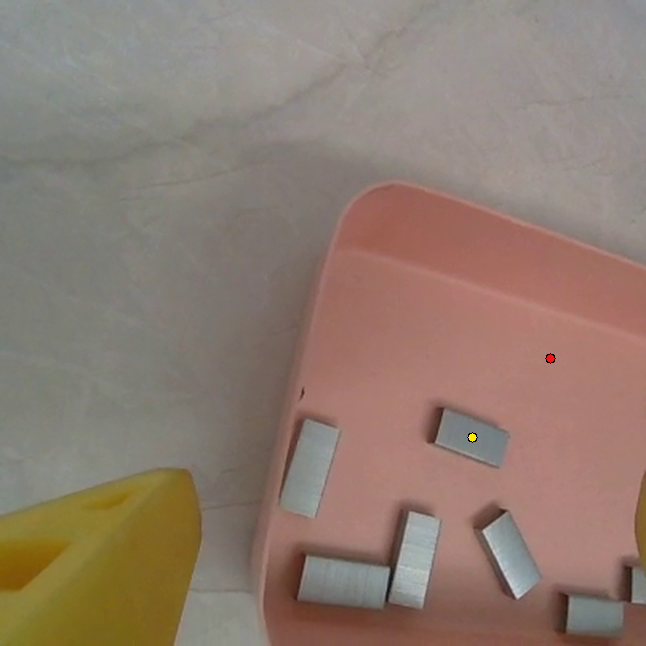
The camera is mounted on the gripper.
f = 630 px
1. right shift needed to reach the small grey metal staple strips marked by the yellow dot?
Yes
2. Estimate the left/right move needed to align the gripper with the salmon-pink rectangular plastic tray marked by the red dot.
5.2 cm to the right
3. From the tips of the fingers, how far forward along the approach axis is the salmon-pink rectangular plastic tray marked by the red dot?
Approximately 13.2 cm
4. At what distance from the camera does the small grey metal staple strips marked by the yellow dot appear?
Approximately 21.2 cm
